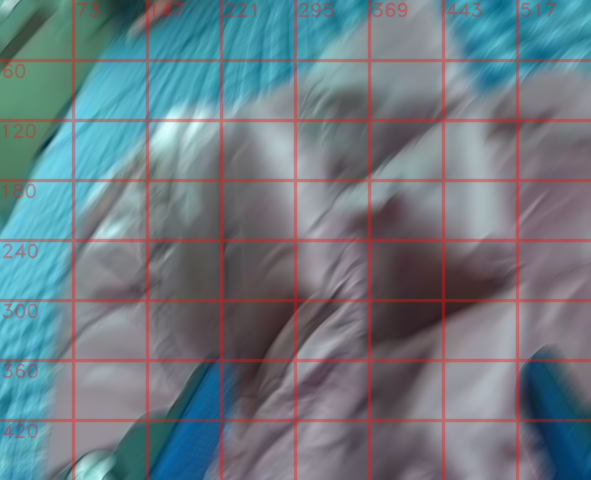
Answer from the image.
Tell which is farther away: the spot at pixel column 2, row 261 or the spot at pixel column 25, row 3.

The spot at pixel column 25, row 3.

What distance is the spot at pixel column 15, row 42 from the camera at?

About 1.81 metres.

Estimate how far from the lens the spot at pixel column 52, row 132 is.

About 1.76 metres.

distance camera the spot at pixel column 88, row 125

About 0.93 metres.

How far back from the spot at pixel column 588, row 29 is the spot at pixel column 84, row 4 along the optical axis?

About 1.31 metres.

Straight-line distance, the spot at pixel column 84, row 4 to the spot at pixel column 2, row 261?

About 1.23 metres.

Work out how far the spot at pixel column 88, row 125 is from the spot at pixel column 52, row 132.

About 1.00 metres.

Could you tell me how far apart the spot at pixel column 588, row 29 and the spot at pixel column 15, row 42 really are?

About 2.17 metres.

